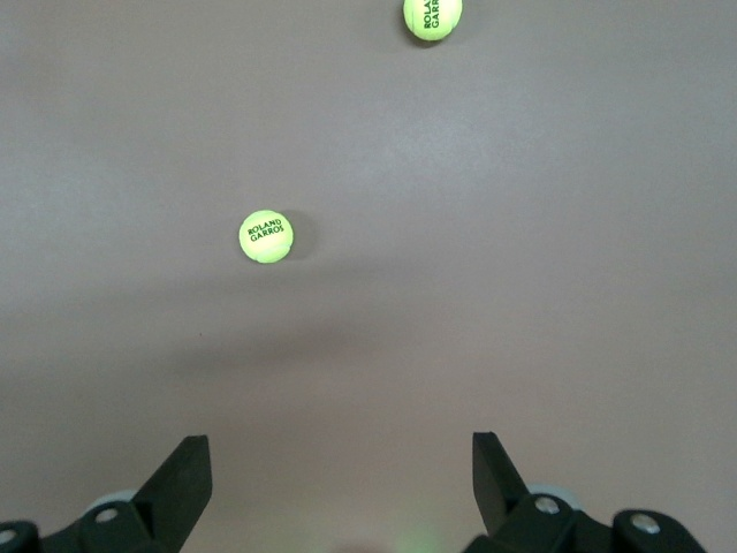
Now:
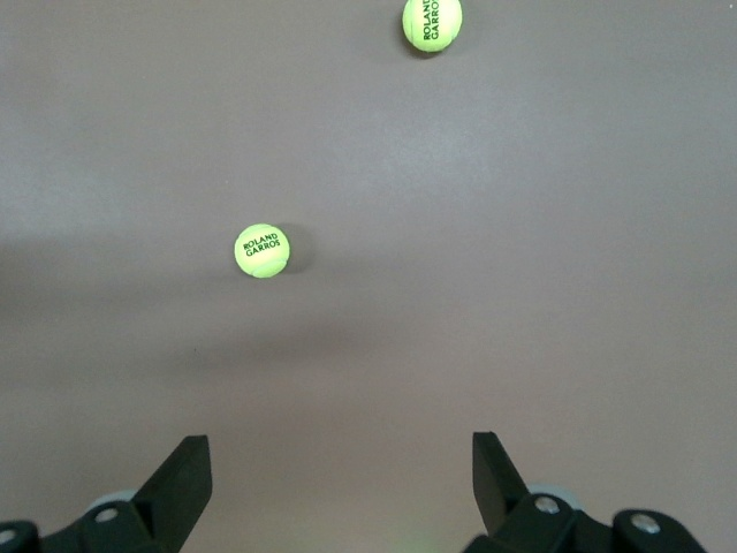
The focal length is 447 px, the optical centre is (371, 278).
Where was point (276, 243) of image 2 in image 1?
[280, 229]
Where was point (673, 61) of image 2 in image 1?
[670, 49]
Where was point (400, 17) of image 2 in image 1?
[401, 7]
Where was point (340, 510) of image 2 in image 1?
[342, 493]
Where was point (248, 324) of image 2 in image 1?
[252, 309]
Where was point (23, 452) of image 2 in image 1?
[33, 434]
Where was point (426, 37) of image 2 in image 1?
[427, 26]
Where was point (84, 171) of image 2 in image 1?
[92, 159]
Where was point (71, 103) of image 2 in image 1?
[80, 92]
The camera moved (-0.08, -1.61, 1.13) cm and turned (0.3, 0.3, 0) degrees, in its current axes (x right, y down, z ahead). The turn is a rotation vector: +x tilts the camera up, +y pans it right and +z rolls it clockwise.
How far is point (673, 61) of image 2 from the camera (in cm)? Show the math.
Same point in image 1: (670, 49)
Lens distortion: small
Without the rotation = (670, 49) rotated by (-0.3, -0.3, 0) degrees = (666, 53)
Shift in y = 53 - 61 = -8 px, too small to triangulate
Depth: about 56.2 cm
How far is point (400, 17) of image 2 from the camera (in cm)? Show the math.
Same point in image 1: (401, 7)
Lens distortion: small
Without the rotation = (401, 7) rotated by (-0.3, -0.3, 0) degrees = (399, 10)
Shift in y = 10 - 17 = -7 px, too small to triangulate
Depth: about 54.9 cm
